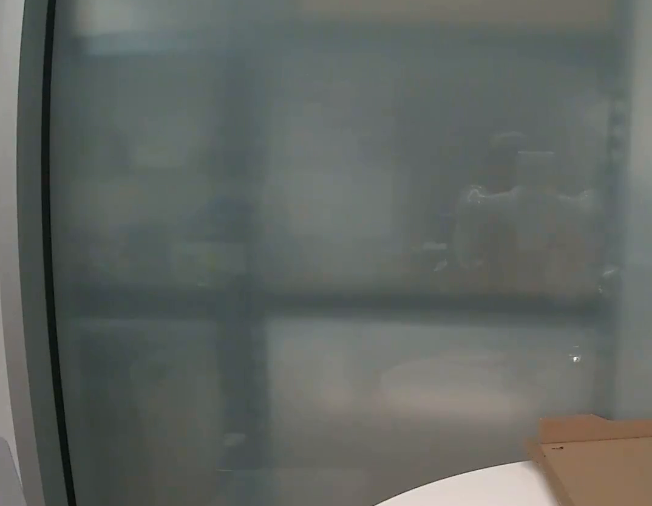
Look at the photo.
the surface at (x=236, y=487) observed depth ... 98 centimetres.
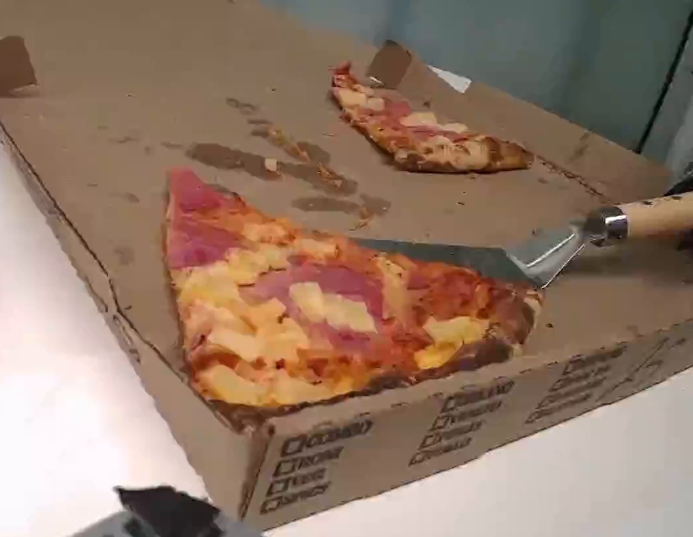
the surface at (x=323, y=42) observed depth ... 75 centimetres.
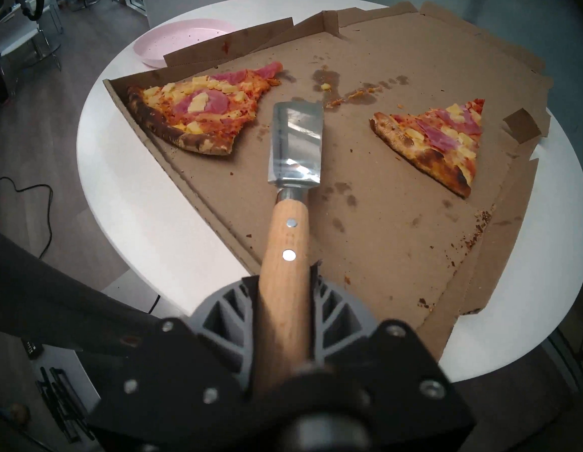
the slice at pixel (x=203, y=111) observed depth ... 27 centimetres.
